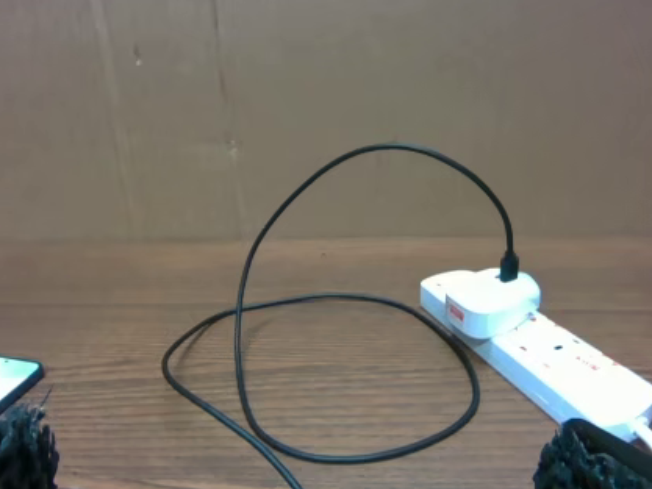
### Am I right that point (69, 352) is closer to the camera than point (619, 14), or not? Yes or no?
yes

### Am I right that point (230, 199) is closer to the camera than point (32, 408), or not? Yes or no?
no

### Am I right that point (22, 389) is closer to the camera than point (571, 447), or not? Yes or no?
no

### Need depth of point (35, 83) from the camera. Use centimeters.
60.1 cm.

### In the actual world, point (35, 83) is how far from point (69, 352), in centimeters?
About 35.3 cm apart.

